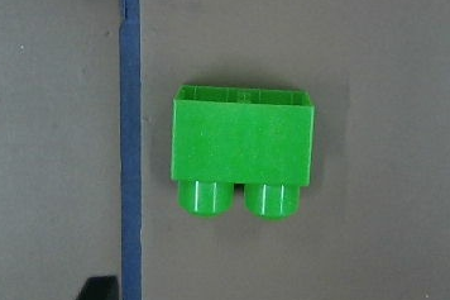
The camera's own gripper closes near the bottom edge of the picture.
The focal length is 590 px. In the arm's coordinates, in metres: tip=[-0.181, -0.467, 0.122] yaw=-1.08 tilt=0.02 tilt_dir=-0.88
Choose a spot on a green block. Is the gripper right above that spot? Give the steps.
Green block: at (237, 134)
Spot straight below the gripper: (273, 178)
Offset right in the picture ≈ -0.016 m
Offset up in the picture ≈ 0.021 m
Picture right, in the arm's axes = (cos(yaw), sin(yaw)) = (cos(-1.08), sin(-1.08)) = (0.471, -0.882)
Picture up, in the arm's axes = (-sin(yaw), cos(yaw)) = (0.882, 0.471)
Move = offset right · picture right + offset up · picture up = -0.016 · (0.471, -0.882) + 0.021 · (0.882, 0.471) = (0.011, 0.024) m
Target = tip + move = (-0.181, -0.467) + (0.011, 0.024) = (-0.170, -0.443) m
Length of the move = √(0.011² + 0.024²) = 0.026 m
Lined up (within 0.02 m)? 0.026 ≥ 0.02, so no
